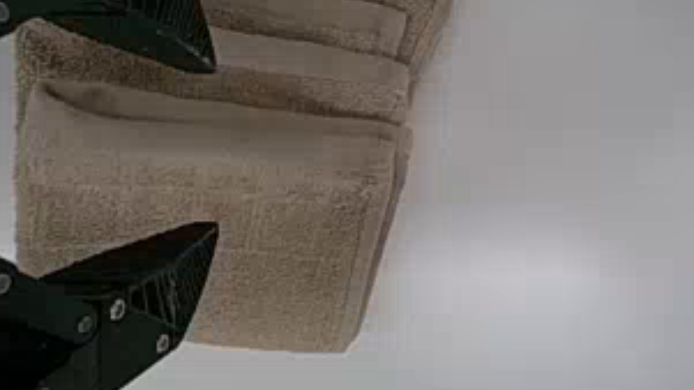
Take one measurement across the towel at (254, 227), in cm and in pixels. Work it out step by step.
Physical size ~ 16.0 cm
Edges: (20, 195), (381, 245)
Size in the image = sqrt((381 - 20)**2 + (245 - 195)**2) = 364 px
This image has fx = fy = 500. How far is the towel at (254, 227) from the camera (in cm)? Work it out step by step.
Depth = focal length * physical size / size in the image = 500 * 16.0 / 364 = 22.0 cm
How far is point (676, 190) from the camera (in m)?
0.342
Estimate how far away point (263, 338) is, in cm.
26.3
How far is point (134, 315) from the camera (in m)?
0.139
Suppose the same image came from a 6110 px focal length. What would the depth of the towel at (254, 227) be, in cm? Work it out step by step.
Depth = focal length * physical size / size in the image = 6110 * 16.0 / 364 = 268.6 cm
